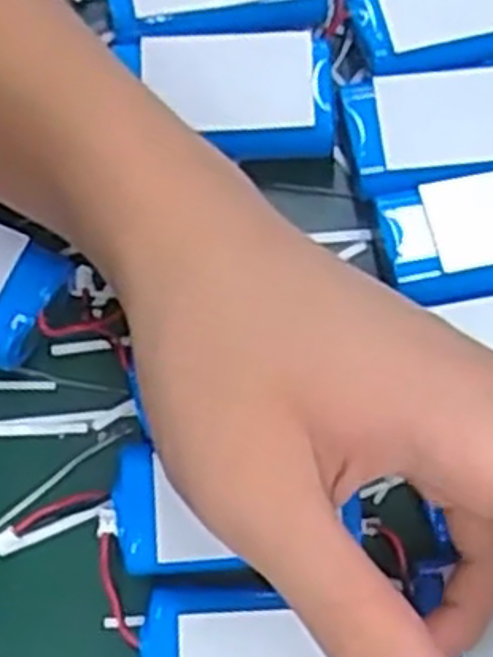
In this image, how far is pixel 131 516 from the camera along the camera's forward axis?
28.9cm

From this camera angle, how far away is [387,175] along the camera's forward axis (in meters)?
0.311

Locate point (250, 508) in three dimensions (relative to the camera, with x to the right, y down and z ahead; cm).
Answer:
(0.1, 3.5, 20.2)

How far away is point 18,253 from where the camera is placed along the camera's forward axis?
0.304 meters

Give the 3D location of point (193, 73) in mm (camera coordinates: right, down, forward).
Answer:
(-15, -74, 315)

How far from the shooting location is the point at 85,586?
0.975 feet

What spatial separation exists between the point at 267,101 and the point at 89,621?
158mm

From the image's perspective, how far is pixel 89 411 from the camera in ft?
1.024

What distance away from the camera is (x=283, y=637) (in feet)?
0.898

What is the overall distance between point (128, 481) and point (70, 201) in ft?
0.280

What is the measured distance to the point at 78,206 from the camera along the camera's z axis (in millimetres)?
238

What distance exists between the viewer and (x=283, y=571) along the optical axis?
20.3 cm

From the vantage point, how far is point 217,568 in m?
0.287

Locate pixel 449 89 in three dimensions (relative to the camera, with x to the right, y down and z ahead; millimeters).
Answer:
(62, -72, 316)
